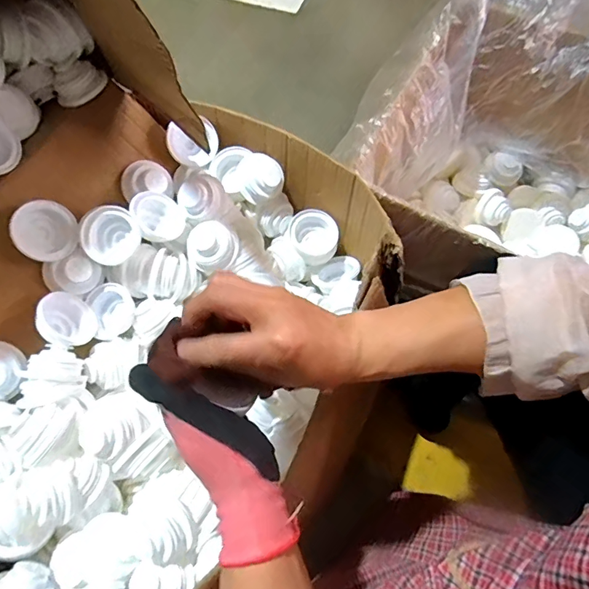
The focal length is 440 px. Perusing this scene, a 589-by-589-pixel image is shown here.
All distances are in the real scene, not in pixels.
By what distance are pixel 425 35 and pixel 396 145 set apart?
7.78 inches

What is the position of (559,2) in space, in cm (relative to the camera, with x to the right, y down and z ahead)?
(39.4, -43.4, 66.0)

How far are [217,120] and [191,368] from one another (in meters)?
0.464

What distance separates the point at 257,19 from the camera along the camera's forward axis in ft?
4.300

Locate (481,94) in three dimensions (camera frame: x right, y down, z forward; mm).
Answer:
(322, -344, 766)

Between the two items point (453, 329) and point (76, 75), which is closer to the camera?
point (453, 329)

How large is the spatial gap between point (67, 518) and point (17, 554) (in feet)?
0.195

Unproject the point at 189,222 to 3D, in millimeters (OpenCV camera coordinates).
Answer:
(-149, -103, 630)

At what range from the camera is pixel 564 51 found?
694 mm

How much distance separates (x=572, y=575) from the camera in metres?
0.285

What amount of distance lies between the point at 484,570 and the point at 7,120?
0.748 m

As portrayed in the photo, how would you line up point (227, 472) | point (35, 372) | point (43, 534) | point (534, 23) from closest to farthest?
point (227, 472) < point (43, 534) < point (35, 372) < point (534, 23)

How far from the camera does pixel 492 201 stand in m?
0.885

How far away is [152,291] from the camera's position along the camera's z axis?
23.53 inches

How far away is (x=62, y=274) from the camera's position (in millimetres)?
560

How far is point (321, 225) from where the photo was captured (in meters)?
0.667

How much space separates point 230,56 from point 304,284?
0.898 m

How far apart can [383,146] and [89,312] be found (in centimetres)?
46.5

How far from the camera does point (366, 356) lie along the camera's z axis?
1.070ft

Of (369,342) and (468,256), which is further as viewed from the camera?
(468,256)

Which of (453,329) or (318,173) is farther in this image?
(318,173)

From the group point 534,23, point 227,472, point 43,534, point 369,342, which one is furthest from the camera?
point 534,23

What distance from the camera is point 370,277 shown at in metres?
0.509
